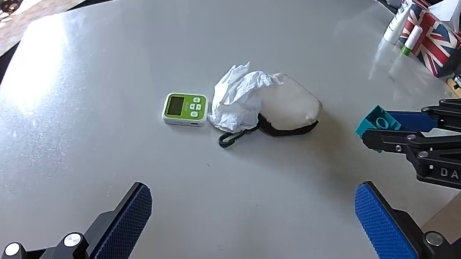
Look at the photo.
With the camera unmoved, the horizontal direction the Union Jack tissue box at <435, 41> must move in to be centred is left.
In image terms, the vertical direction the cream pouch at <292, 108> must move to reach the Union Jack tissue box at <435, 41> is up.
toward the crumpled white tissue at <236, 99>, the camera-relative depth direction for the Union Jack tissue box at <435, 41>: closer
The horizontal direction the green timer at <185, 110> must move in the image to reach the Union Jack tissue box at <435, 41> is right.
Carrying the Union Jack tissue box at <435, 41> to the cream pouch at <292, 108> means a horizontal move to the left in the frame.
